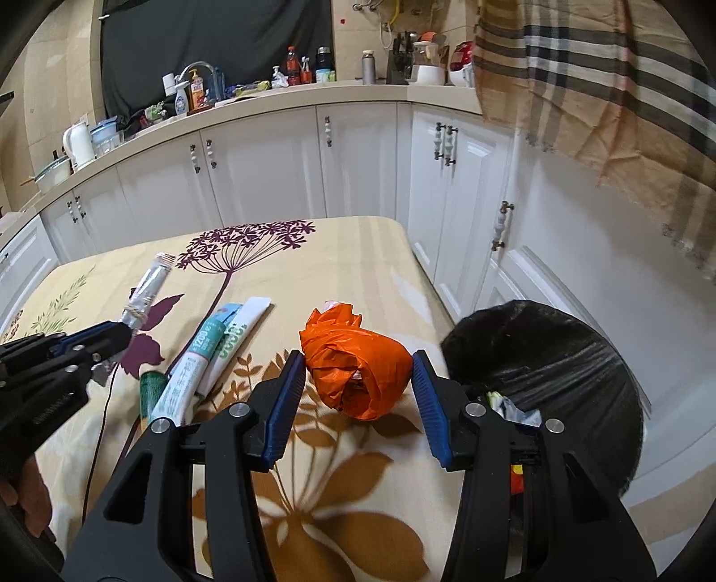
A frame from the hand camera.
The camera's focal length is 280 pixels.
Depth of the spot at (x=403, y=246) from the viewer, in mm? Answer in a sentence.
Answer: The spot at (x=403, y=246) sits about 267 mm away.
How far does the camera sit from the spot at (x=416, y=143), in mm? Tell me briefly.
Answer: Roughly 901 mm from the viewpoint.
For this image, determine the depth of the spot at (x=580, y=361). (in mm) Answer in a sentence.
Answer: It's roughly 257 mm from the lens.
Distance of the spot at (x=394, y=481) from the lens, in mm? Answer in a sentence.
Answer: The spot at (x=394, y=481) sits about 113 mm away.
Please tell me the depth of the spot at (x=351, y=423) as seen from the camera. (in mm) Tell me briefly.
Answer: Looks like 139 mm.
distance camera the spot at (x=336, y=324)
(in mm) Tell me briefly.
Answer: Maybe 121 mm.
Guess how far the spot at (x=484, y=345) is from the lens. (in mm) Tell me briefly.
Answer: About 312 mm.
